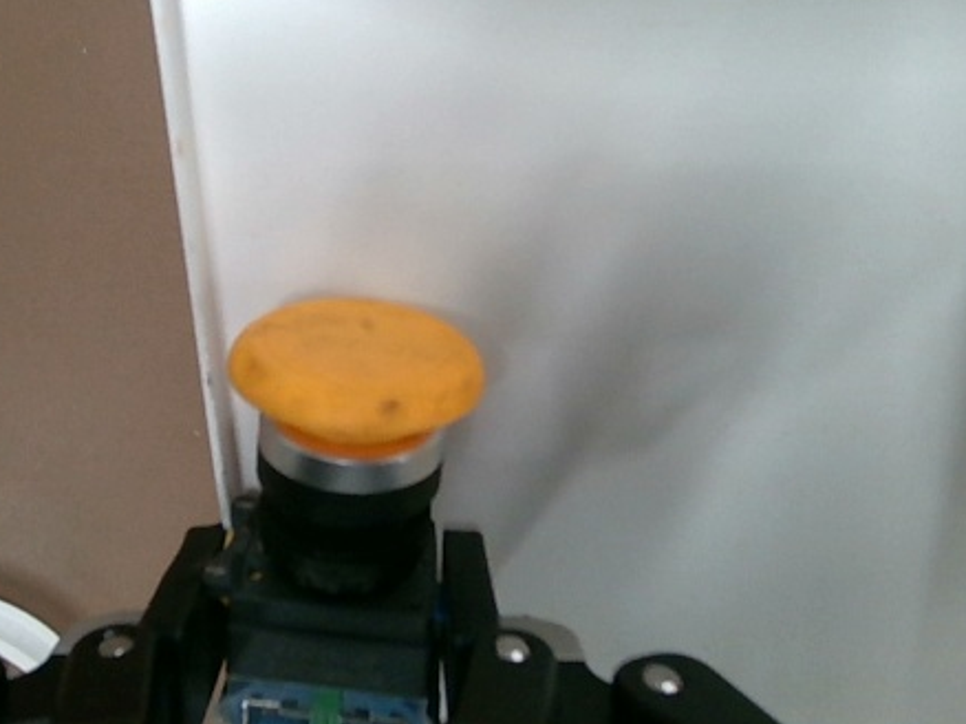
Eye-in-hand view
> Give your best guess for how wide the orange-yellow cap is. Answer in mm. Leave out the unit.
40
